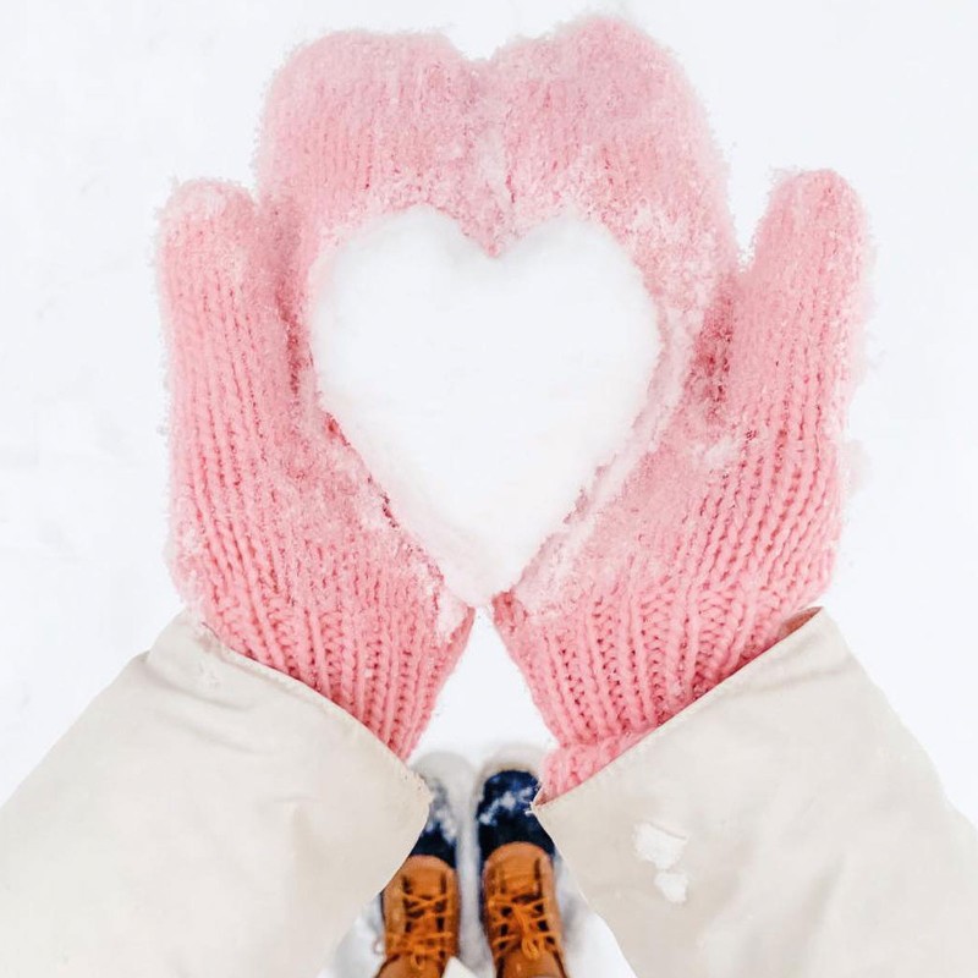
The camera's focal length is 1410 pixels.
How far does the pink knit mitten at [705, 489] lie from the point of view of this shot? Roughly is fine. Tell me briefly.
The pink knit mitten at [705, 489] lies at roughly 44 cm from the camera.
